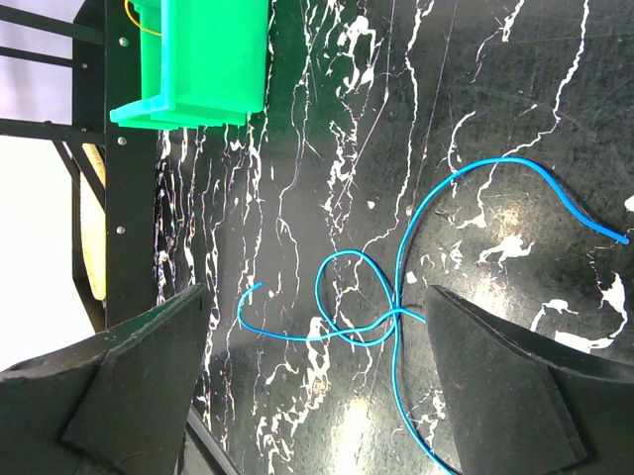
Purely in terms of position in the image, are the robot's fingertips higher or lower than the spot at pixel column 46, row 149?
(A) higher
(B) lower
(B)
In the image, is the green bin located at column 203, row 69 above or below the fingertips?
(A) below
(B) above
(B)
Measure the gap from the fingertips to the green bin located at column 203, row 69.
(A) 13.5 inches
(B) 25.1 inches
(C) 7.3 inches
(C)
